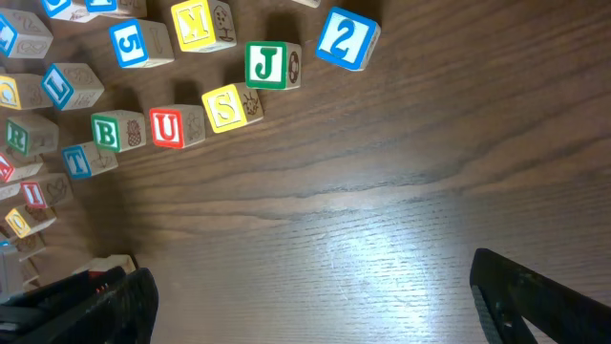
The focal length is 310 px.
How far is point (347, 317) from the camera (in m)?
0.283
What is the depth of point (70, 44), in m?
0.287
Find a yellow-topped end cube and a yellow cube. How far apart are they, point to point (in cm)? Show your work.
Yellow-topped end cube: pixel (202, 15), depth ≈ 20.7 cm
Yellow cube: pixel (232, 103), depth ≈ 22.0 cm
Gap across the image ≈ 5.9 cm
Depth gap = 22.0 - 20.7 = 1.3 cm
Total distance = √(gap across the image² + depth gap²) = √(5.9² + 1.3²) = 6.0 cm
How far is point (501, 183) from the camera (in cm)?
20.9
